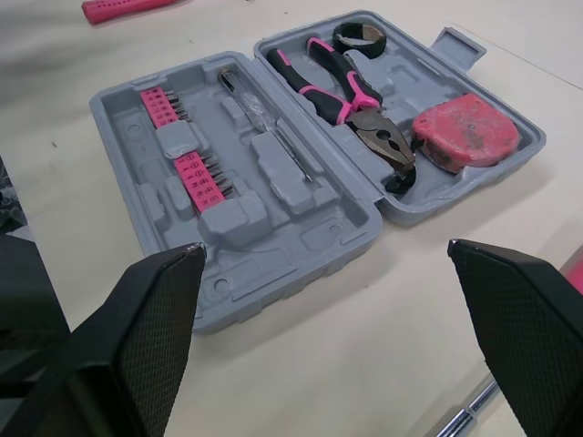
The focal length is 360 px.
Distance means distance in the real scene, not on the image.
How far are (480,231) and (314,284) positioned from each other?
10.1cm

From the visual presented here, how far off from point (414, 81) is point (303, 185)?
0.136 metres

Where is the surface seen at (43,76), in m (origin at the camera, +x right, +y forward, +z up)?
(-0.220, 0.308, 0.126)

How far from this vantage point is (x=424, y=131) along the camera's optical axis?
23.2 cm

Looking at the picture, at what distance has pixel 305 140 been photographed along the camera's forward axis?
0.760 feet

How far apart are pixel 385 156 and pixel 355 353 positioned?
0.122 metres

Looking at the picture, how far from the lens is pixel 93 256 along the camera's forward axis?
0.201 metres

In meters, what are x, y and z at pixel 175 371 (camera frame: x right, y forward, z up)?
(-0.026, 0.076, -0.032)

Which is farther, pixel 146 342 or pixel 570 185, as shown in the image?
pixel 570 185

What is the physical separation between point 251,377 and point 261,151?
0.134 m

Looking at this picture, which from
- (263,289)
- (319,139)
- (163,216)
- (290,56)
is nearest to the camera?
(263,289)

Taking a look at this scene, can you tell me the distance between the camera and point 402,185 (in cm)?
21.8

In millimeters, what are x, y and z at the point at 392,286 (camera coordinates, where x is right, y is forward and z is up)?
(50, 186, -34)

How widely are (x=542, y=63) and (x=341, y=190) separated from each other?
240 mm

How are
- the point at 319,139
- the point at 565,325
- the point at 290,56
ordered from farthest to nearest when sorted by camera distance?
the point at 290,56 > the point at 319,139 > the point at 565,325

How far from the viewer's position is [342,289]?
0.187 meters

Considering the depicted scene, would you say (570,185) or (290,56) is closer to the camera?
(570,185)

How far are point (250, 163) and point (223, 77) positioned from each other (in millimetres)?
93

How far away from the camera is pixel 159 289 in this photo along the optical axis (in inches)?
2.81

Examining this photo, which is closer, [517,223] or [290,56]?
[517,223]

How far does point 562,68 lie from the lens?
0.982 ft

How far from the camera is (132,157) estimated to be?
0.234 meters

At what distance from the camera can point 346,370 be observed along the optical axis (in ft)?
0.535
